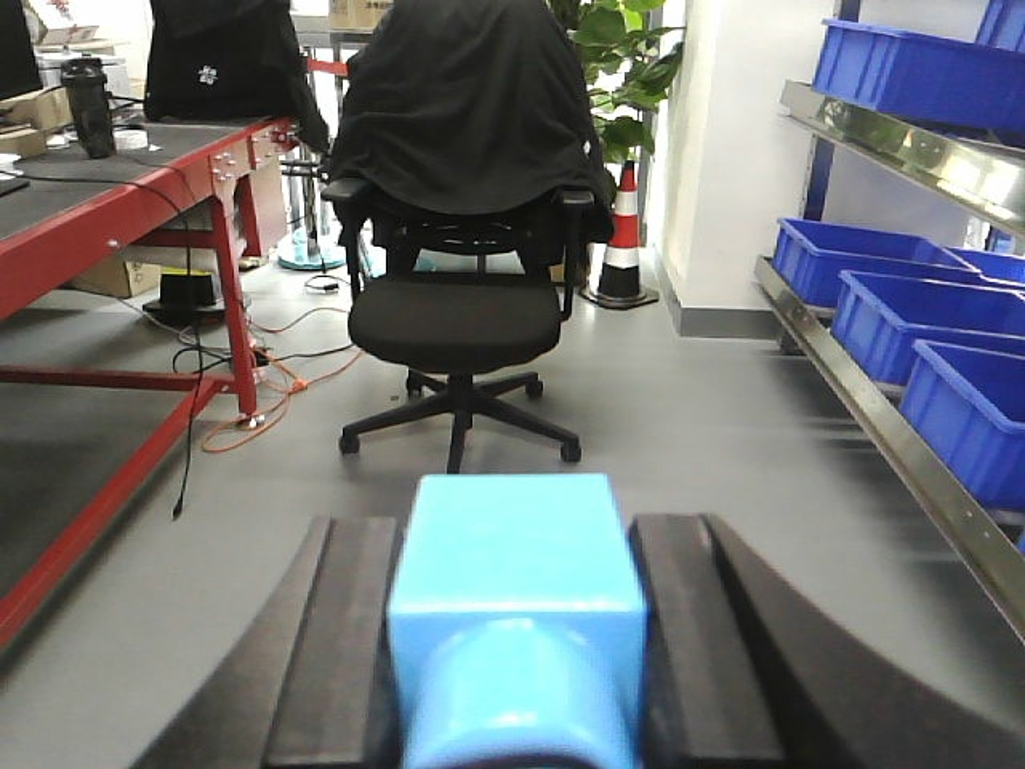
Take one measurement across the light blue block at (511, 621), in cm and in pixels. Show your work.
Real size ≈ 2.8 cm
Edges: (388, 621), (644, 621)
Size in pixels = 644 − 388 = 256 px
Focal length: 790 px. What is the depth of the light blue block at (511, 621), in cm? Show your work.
Distance from the camera = focal length × real size ÷ size in pixels = 790 × 2.8 ÷ 256 = 8.6 cm
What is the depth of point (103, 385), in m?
2.128
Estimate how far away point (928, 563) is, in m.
1.694
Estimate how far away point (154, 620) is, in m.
1.524
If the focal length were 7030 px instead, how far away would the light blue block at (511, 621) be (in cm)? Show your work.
Distance from the camera = focal length × real size ÷ size in pixels = 7030 × 2.8 ÷ 256 = 76.9 cm
